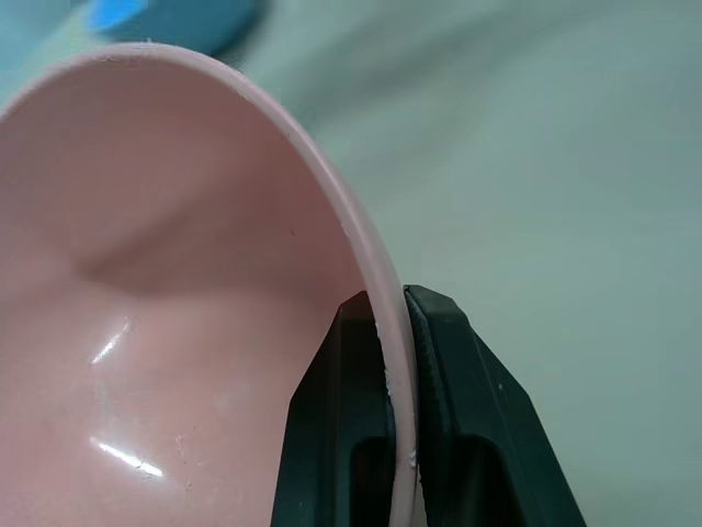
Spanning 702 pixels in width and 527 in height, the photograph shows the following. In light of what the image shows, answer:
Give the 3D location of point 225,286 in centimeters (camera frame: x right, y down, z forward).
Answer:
(-3.7, 0.6, 12.9)

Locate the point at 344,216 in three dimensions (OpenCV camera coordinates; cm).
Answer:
(-0.1, -0.7, 6.7)

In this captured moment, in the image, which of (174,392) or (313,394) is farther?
(174,392)

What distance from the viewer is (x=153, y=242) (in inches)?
5.12

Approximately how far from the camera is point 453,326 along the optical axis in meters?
0.07

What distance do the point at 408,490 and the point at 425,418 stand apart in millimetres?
10

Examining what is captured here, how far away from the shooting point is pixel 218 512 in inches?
4.84

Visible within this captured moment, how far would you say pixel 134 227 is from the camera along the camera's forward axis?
5.03 inches

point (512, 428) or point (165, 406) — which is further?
point (165, 406)

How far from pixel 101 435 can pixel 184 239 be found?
0.07m

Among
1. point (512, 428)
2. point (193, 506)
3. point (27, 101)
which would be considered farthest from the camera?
point (193, 506)

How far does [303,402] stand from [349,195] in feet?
0.10

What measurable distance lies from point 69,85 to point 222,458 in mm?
104

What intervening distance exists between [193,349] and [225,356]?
12mm

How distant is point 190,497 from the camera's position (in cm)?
12.9

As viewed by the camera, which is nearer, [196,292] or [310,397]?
[310,397]

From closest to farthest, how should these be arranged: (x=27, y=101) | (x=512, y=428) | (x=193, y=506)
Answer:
(x=512, y=428)
(x=27, y=101)
(x=193, y=506)

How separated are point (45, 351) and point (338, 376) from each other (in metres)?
0.13

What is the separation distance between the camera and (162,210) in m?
0.12

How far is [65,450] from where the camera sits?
14.1 centimetres

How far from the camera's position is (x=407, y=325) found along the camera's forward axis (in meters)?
0.07

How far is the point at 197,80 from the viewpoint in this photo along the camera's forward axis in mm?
71

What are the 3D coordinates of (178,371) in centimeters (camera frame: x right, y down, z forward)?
(-5.5, 3.4, 13.6)
